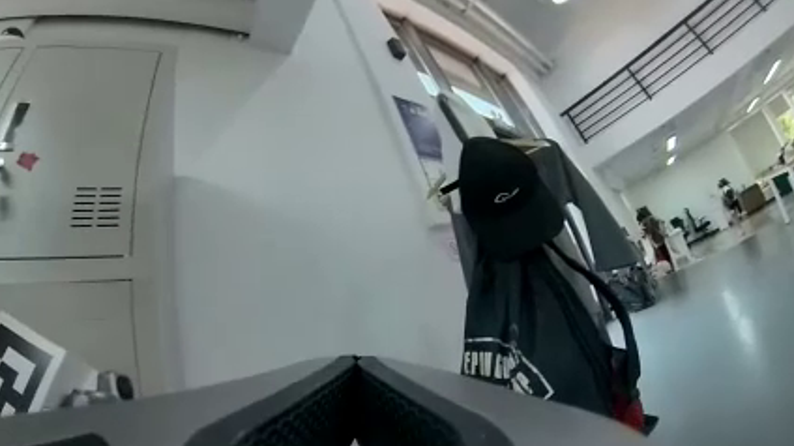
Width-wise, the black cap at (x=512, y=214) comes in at 16.2 centimetres.
